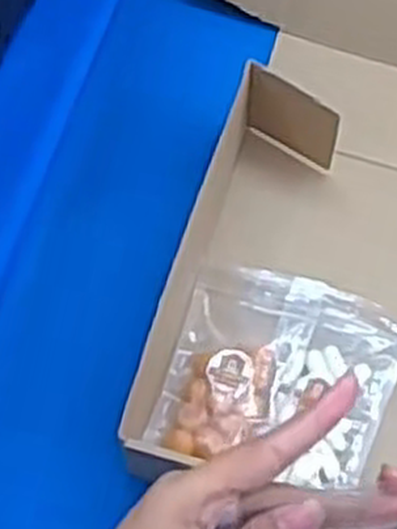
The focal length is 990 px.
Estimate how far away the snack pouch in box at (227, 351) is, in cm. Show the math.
Edge pixels: (266, 270), (200, 459)
Physical span ≈ 14.8 cm
Apparent span = √((266 - 200)² + (459 - 270)²) = 200 px
Distance from the camera = focal length · physical span / apparent span = 990 · 14.8 / 200 = 73.3 cm
